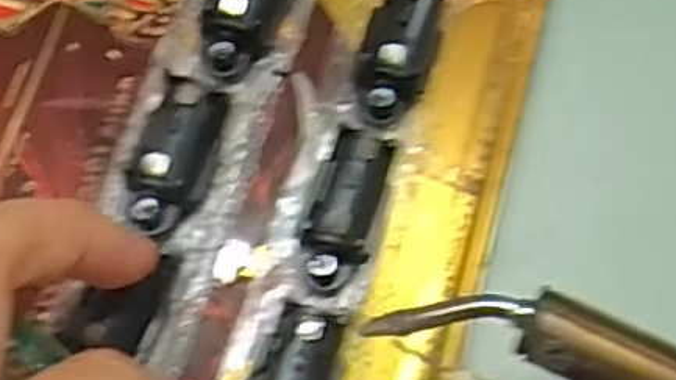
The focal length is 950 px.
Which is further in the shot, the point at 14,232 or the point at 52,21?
the point at 52,21

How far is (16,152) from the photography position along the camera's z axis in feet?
0.69

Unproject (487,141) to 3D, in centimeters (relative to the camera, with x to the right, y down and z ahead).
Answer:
(3.4, -1.1, 21.7)

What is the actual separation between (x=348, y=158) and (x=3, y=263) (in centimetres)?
7.9

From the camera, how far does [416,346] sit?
200 millimetres

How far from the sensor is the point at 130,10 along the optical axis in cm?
22.2

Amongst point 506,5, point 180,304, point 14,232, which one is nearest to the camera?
point 14,232

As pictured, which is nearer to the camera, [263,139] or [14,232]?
[14,232]

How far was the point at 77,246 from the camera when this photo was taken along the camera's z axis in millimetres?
165

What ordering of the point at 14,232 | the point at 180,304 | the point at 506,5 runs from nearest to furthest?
the point at 14,232 < the point at 180,304 < the point at 506,5

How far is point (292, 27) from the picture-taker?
0.22 meters

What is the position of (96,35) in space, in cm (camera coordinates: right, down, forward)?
(-5.6, -3.6, 21.9)

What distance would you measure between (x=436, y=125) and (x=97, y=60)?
79 mm

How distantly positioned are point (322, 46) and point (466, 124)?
0.125 ft

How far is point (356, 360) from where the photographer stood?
20.1 cm

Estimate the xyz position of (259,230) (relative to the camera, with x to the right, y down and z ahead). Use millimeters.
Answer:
(-17, 9, 206)

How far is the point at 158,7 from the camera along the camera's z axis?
223mm

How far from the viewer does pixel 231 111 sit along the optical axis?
0.705 ft

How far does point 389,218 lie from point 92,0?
0.09m

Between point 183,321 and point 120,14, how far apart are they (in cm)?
7.4

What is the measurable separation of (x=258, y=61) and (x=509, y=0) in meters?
0.06

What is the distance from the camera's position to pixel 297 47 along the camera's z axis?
0.22 m
